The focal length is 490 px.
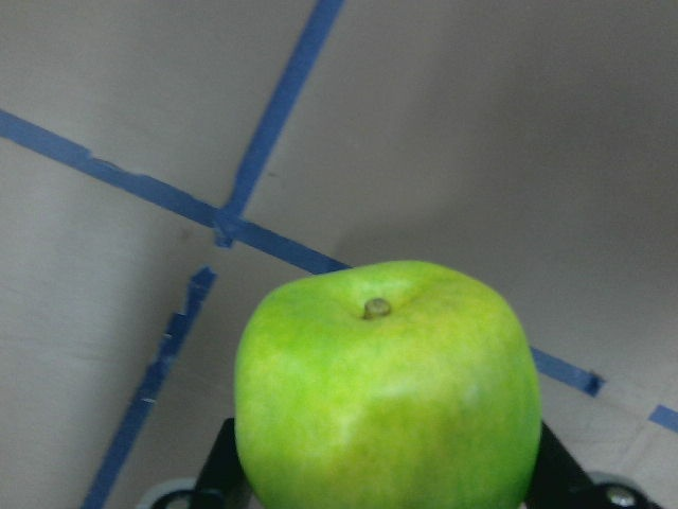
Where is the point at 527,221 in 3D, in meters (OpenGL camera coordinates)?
(0.084, 0.016, -0.222)

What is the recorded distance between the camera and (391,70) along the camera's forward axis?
0.20m

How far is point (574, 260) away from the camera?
0.23 metres

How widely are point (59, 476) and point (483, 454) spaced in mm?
210

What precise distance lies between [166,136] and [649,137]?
20.9 centimetres

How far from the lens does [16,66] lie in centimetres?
19.1

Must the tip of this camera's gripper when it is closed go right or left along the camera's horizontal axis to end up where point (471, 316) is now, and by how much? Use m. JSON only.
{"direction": "right", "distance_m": 0.022}

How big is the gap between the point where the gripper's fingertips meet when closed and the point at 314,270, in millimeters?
81

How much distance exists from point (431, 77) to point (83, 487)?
247 millimetres

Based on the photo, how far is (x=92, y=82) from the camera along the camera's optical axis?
195 millimetres

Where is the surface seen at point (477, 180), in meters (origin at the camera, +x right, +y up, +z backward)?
(0.059, 0.033, -0.216)

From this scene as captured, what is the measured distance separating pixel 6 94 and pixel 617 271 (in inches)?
10.79

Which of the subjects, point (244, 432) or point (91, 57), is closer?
point (244, 432)

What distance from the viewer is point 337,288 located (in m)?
0.15

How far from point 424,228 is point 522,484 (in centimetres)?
11.5

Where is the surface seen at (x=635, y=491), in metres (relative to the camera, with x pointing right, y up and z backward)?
(0.062, -0.049, -0.103)

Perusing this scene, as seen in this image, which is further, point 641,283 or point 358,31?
point 641,283

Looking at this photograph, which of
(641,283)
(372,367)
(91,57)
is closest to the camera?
(372,367)

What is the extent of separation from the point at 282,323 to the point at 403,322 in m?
0.03

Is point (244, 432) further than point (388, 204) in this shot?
No

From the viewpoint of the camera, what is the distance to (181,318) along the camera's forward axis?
0.22 metres

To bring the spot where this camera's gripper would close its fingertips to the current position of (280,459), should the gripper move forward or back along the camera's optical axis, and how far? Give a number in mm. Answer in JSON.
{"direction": "back", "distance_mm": 39}

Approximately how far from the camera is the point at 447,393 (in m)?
0.12

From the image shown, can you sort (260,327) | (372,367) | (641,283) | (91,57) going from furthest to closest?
(641,283) → (91,57) → (260,327) → (372,367)

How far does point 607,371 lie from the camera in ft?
0.80

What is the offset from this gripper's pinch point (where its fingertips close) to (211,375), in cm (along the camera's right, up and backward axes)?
(-7.3, 0.2, -6.6)

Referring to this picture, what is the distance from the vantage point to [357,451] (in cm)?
11.4
